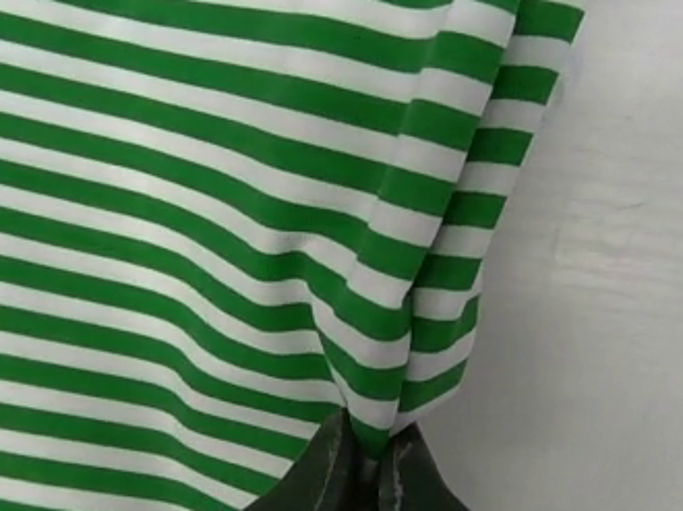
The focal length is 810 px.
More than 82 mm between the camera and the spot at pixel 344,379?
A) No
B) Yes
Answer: B) Yes
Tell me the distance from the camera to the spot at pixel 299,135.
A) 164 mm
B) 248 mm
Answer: A) 164 mm
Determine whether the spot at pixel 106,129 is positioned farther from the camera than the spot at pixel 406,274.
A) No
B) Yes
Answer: B) Yes
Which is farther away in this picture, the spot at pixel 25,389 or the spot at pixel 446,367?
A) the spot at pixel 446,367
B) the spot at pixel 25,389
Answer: B) the spot at pixel 25,389
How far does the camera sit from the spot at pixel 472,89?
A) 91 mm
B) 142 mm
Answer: B) 142 mm
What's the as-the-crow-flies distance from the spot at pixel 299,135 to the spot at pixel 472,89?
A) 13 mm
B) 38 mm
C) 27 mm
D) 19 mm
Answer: B) 38 mm
